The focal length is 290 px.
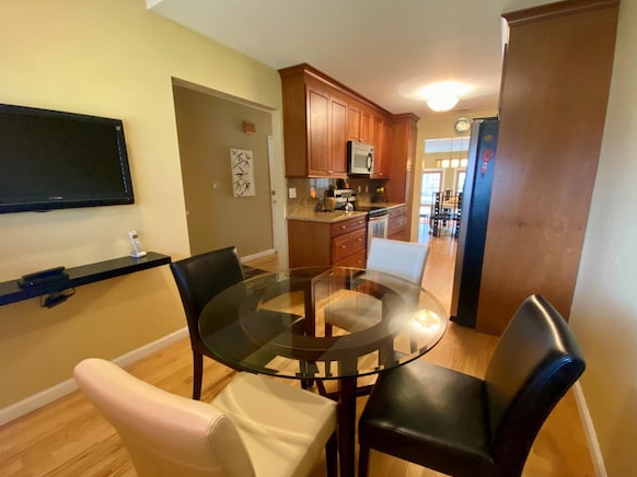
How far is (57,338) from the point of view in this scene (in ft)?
5.88

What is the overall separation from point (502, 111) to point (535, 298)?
1.63 m

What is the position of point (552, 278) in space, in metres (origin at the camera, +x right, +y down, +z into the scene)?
(1.72, 0.29, 2.05)

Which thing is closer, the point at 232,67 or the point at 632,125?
the point at 632,125

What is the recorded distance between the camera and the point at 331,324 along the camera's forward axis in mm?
1678

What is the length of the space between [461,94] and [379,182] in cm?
212

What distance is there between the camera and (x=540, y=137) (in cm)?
195

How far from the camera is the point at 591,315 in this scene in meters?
1.61

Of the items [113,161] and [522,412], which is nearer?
[522,412]

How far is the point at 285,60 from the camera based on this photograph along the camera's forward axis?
273 cm

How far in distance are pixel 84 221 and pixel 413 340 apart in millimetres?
1995

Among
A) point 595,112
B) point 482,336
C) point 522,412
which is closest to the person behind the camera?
point 522,412

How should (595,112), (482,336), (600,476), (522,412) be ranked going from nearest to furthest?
(522,412)
(600,476)
(595,112)
(482,336)

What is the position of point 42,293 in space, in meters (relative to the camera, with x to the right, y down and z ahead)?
(-1.38, 0.28, 1.51)

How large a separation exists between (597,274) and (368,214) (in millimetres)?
2462

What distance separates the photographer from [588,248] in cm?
181

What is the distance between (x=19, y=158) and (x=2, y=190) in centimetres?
18

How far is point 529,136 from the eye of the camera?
1.98 metres

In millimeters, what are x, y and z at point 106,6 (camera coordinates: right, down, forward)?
(-1243, -1371, 1795)

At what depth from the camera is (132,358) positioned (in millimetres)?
2117

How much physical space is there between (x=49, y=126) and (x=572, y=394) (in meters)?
3.39

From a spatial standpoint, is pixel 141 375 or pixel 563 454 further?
pixel 141 375

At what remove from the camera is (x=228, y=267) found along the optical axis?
6.24 ft
